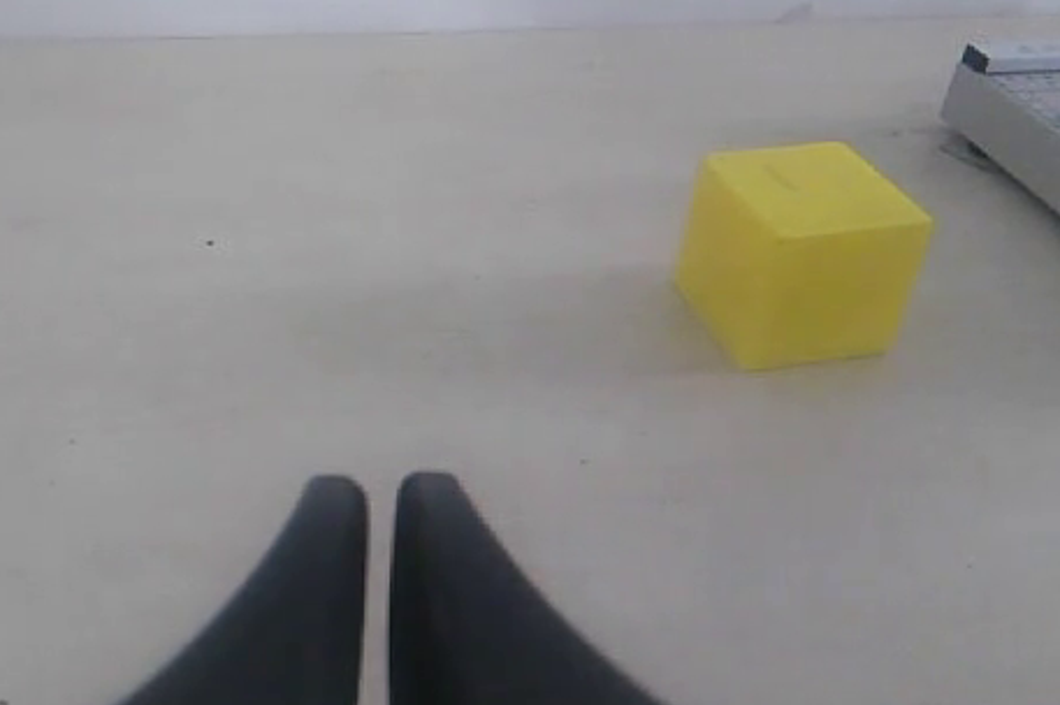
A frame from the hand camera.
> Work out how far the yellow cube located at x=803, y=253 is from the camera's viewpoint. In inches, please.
15.6 inches.
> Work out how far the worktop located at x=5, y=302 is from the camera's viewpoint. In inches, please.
17.5 inches.
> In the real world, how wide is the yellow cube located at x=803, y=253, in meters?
0.092 meters.
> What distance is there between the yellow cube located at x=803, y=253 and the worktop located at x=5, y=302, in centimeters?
29.7 centimeters.
